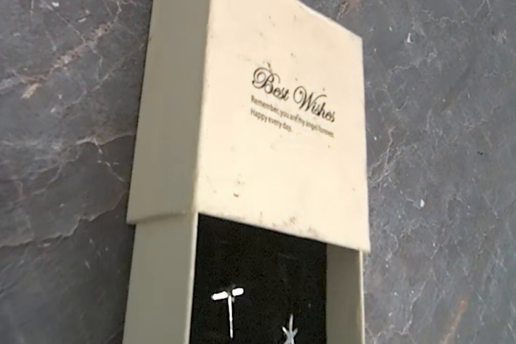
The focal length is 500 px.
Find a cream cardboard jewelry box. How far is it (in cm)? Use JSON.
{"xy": [253, 154], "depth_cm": 14.6}
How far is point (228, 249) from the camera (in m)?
0.154
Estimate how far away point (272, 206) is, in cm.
14.6
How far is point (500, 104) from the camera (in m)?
0.367
